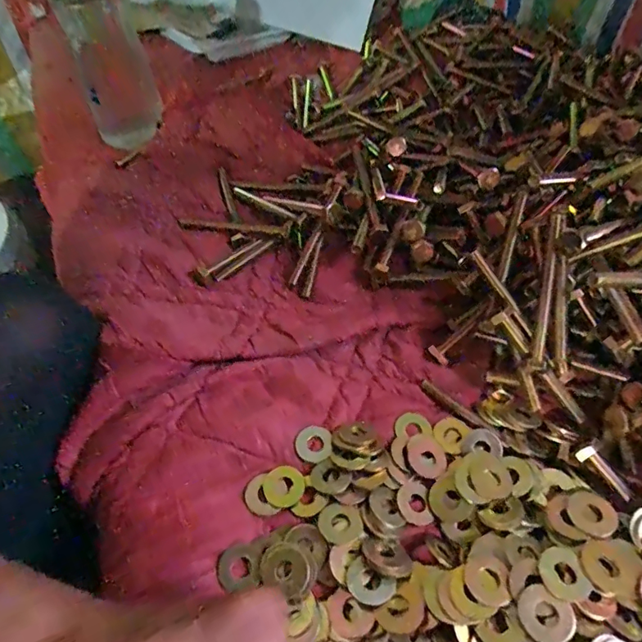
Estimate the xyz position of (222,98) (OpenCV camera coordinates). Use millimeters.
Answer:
(-124, -280, 602)

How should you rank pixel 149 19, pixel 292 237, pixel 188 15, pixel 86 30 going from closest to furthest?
pixel 292 237, pixel 86 30, pixel 149 19, pixel 188 15

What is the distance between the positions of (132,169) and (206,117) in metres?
0.16

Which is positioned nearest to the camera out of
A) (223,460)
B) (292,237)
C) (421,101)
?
(223,460)

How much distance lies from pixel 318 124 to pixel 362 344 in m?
0.30

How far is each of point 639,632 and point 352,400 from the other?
18.6 cm

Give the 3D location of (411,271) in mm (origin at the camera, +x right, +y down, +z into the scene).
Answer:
(73, -40, 388)

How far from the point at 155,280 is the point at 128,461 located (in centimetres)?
15.1

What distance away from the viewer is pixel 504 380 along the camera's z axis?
32.4 cm

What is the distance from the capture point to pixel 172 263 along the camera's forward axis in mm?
396

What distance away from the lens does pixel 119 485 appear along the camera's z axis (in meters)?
0.29

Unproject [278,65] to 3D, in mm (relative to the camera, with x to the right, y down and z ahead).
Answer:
(-57, -336, 631)

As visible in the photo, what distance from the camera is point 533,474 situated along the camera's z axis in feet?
0.93

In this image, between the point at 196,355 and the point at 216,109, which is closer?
the point at 196,355

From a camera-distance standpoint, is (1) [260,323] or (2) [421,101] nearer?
(1) [260,323]

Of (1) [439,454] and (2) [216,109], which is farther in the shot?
(2) [216,109]

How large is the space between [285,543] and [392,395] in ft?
0.38

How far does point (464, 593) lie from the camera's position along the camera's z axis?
0.774ft

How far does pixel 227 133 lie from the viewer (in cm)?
59.9

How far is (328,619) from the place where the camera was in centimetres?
24.2

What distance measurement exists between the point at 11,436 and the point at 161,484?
12.0 cm

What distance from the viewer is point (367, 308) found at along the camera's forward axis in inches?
14.69

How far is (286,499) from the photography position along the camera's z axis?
279mm
